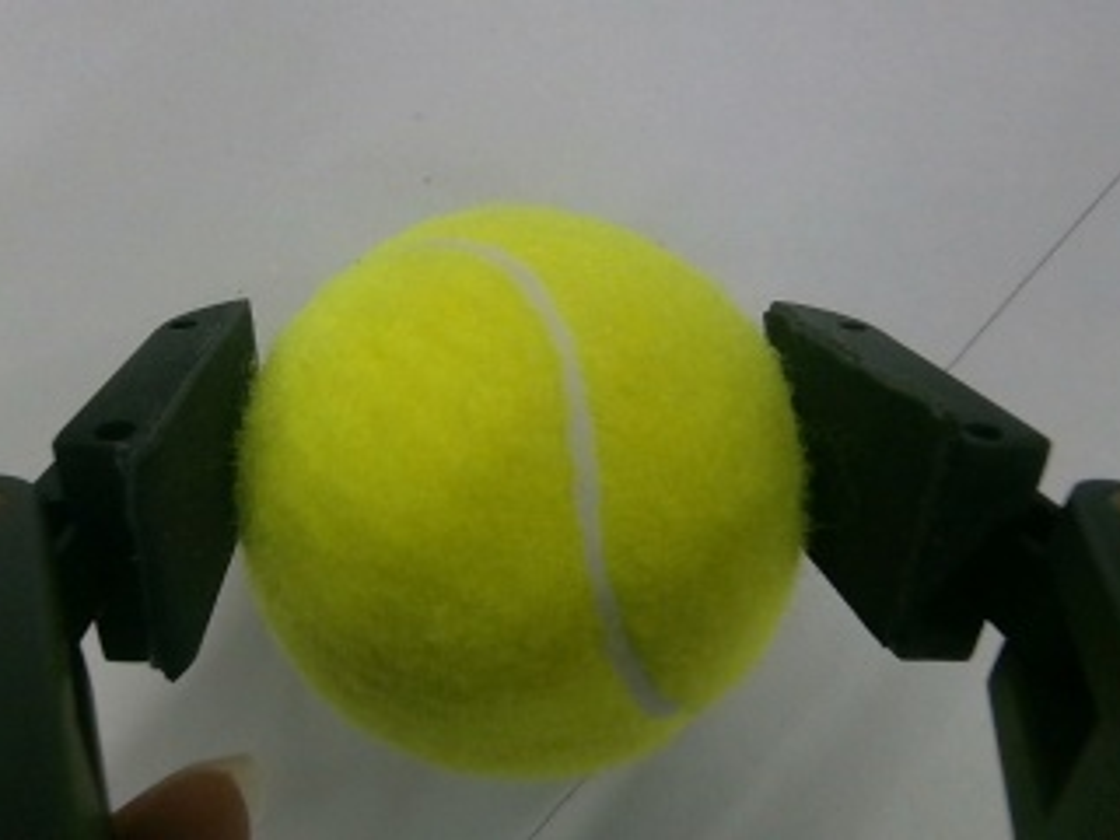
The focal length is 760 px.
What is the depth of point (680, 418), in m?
0.08
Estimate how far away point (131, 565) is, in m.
0.08
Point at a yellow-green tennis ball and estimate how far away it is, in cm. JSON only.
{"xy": [523, 460], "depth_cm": 7.7}
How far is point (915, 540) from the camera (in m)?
0.08
